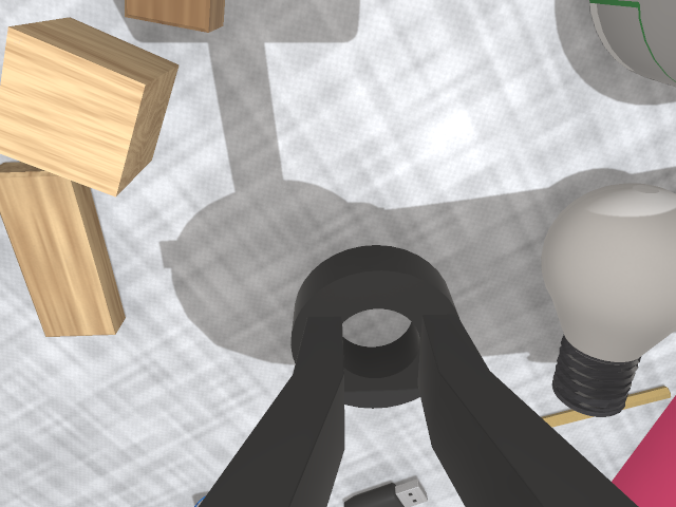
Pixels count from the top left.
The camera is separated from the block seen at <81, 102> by 134 mm.
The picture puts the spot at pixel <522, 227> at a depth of 190 mm.
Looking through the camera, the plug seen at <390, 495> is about 247 mm away.
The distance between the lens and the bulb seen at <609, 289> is 149 mm.
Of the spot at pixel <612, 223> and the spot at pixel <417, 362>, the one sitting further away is the spot at pixel <417, 362>.
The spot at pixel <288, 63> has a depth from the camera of 162 mm.
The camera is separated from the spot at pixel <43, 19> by 155 mm.
